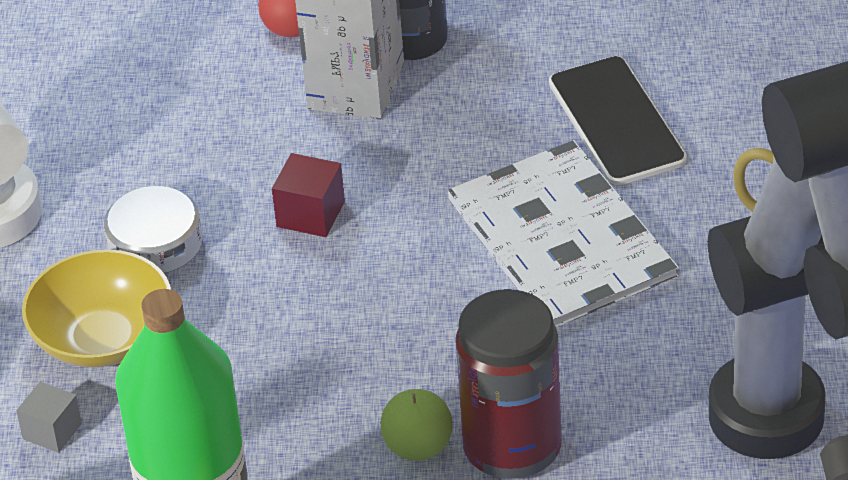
**Question:** Looking at this photo, what's the depth of the jar at [509, 383]? I need it in centimeters.
**Answer:** The jar at [509, 383] has a depth from the camera of 242 cm.

**Question:** Looking at this photo, what's the depth of the can at [155, 226]? I need it in centimeters.
**Answer:** The can at [155, 226] has a depth from the camera of 269 cm.

**Question:** Looking at this photo, what's the depth of the bottle at [178, 399]? I need it in centimeters.
**Answer:** The bottle at [178, 399] has a depth from the camera of 226 cm.

**Question:** Looking at this photo, what's the depth of the cube at [308, 195]? I need it in centimeters.
**Answer:** The cube at [308, 195] has a depth from the camera of 269 cm.

**Question:** Looking at this photo, what's the depth of pixel [630, 0]? I need it in centimeters.
**Answer:** Pixel [630, 0] has a depth from the camera of 293 cm.

**Question:** Looking at this photo, what's the depth of pixel [355, 56]? I need it in centimeters.
**Answer:** Pixel [355, 56] has a depth from the camera of 278 cm.

